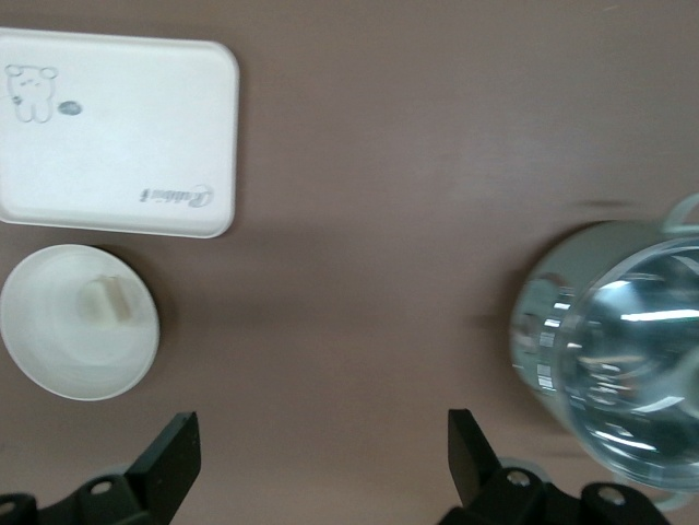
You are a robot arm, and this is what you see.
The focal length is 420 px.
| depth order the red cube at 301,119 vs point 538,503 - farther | Not visible |
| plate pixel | 55,339 |
